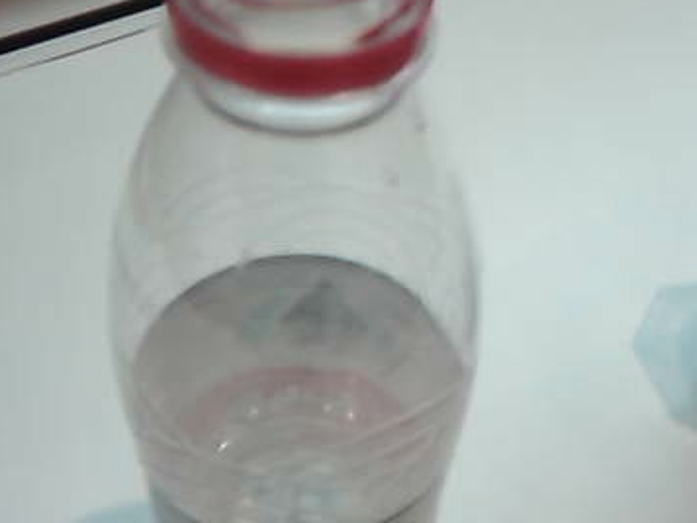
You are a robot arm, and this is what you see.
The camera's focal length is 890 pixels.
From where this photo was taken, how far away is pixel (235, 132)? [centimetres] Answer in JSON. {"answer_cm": 40.4}
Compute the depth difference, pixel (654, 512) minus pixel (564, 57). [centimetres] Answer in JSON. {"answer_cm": -16.1}
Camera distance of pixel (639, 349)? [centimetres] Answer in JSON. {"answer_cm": 33.5}
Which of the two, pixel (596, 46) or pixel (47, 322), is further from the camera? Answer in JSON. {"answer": "pixel (596, 46)"}
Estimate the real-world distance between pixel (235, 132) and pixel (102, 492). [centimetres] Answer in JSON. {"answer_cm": 17.7}
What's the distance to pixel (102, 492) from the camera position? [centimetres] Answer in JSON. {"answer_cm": 29.1}
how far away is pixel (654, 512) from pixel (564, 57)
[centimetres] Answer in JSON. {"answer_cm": 24.8}
